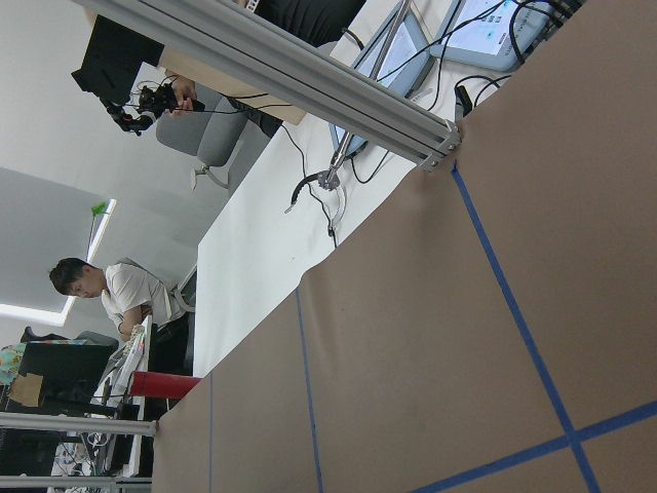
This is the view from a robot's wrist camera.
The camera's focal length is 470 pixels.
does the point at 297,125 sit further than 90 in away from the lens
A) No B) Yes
A

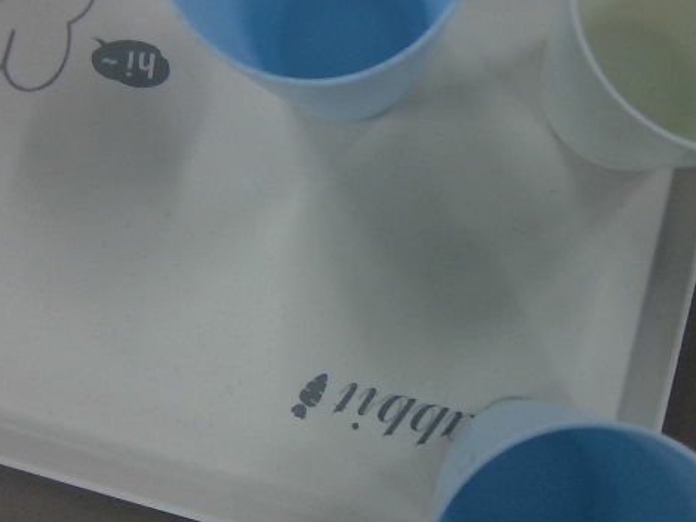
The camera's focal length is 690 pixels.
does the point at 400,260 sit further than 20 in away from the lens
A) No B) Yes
A

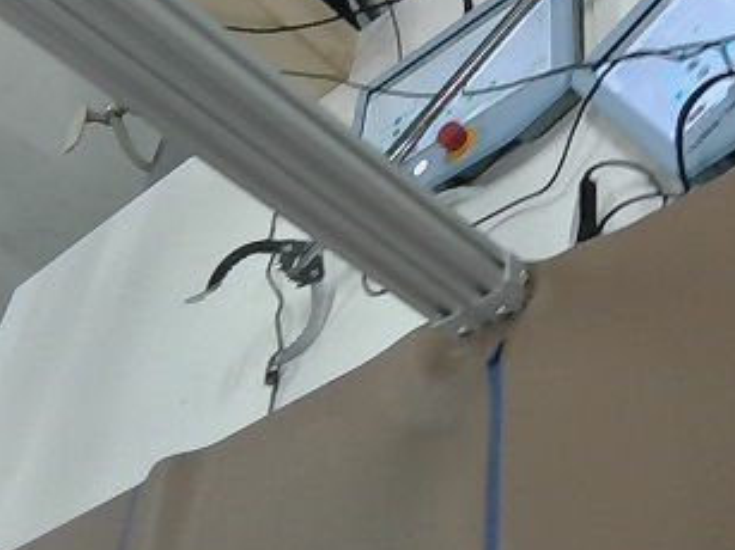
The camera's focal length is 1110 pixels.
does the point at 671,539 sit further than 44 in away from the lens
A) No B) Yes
A

